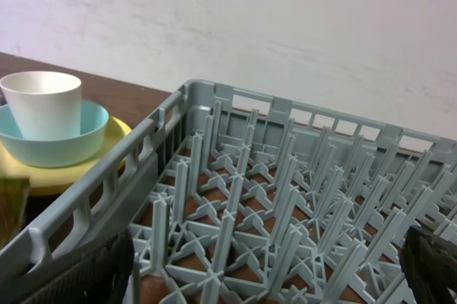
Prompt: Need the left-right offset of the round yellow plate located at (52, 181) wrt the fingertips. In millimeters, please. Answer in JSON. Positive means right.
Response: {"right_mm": -240}

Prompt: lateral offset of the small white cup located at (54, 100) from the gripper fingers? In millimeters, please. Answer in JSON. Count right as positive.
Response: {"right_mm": -235}

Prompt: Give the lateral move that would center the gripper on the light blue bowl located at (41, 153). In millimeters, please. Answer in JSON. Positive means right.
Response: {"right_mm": -248}

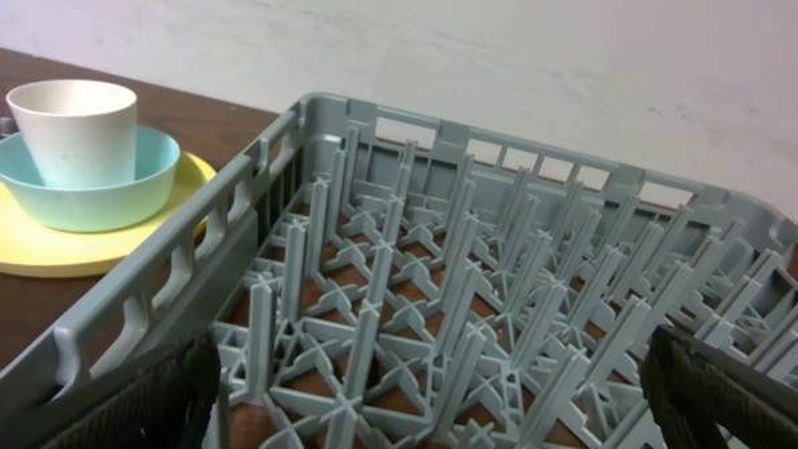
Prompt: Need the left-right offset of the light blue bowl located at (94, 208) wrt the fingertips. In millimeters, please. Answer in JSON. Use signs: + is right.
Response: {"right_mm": -235}

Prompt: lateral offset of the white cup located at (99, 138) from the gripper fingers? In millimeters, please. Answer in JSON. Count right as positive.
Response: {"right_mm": -237}

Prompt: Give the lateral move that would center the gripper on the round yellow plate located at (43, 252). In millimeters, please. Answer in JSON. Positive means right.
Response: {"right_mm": -264}

